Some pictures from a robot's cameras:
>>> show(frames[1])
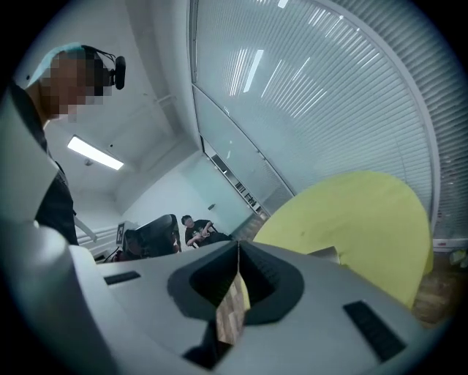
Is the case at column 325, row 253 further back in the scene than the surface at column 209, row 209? No
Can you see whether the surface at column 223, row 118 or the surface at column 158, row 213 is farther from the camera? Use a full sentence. As for the surface at column 223, row 118 and the surface at column 158, row 213, the farther away is the surface at column 158, row 213.
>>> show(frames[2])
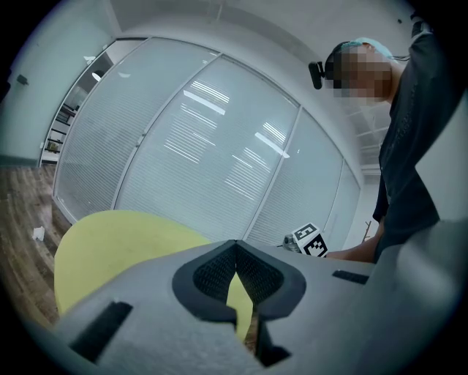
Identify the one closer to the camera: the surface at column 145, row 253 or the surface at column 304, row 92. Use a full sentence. Checking the surface at column 145, row 253 against the surface at column 304, row 92, the one with less depth is the surface at column 145, row 253.
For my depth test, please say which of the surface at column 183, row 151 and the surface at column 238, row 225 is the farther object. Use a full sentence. Ranking the surface at column 183, row 151 and the surface at column 238, row 225 by depth, the farther comes out as the surface at column 238, row 225.
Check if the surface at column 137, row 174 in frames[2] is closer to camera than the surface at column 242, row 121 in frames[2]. Yes
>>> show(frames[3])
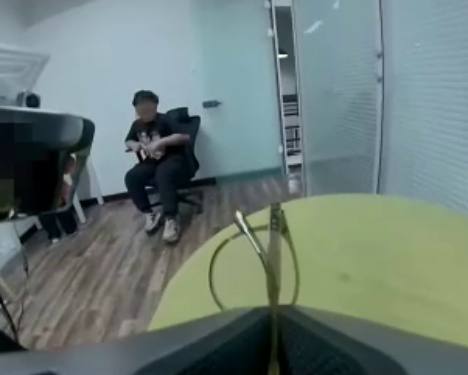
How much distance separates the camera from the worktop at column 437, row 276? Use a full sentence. The worktop at column 437, row 276 has a depth from the camera of 0.31 m.
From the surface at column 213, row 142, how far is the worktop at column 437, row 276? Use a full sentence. The vector from the surface at column 213, row 142 to the worktop at column 437, row 276 has a length of 2.51 m.
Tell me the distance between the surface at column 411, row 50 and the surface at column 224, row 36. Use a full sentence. The actual distance between the surface at column 411, row 50 and the surface at column 224, row 36 is close to 2.18 m.
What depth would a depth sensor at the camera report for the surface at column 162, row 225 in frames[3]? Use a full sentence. The distance from the camera to the surface at column 162, row 225 in frames[3] comes out to 2.15 m.
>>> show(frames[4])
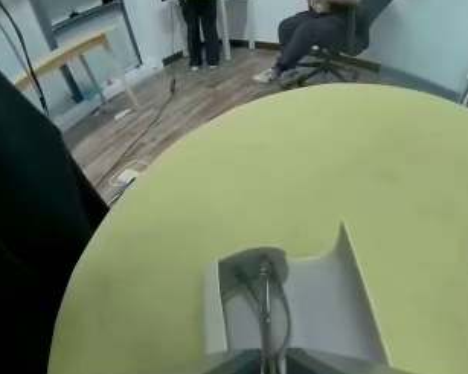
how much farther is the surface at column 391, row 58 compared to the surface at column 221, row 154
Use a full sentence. The depth offset of the surface at column 391, row 58 relative to the surface at column 221, row 154 is 1.52 m.
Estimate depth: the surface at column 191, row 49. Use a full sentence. In camera coordinates, the surface at column 191, row 49 has a depth of 2.37 m.
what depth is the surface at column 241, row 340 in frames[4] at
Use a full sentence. The camera sees the surface at column 241, row 340 in frames[4] at a depth of 0.13 m.
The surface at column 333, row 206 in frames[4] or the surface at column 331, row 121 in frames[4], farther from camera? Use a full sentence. Of the surface at column 333, row 206 in frames[4] and the surface at column 331, row 121 in frames[4], the one sitting further away is the surface at column 331, row 121 in frames[4].
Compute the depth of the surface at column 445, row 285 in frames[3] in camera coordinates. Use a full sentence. From the look of it, the surface at column 445, row 285 in frames[3] is 0.29 m from the camera.
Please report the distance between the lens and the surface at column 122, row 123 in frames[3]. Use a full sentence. The surface at column 122, row 123 in frames[3] has a depth from the camera of 2.56 m.
